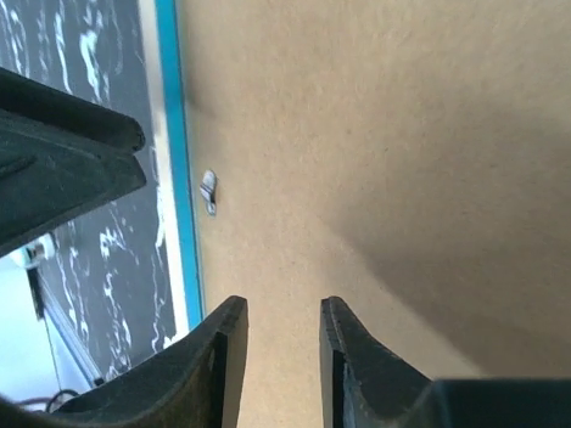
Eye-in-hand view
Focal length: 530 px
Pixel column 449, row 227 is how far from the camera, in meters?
0.134 meters
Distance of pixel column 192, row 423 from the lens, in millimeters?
79 millimeters
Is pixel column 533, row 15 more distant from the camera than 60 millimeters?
yes
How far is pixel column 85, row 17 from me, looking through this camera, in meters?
0.321 meters
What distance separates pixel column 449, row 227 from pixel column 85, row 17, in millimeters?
273 millimeters
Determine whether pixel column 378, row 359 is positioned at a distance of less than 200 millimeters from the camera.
yes
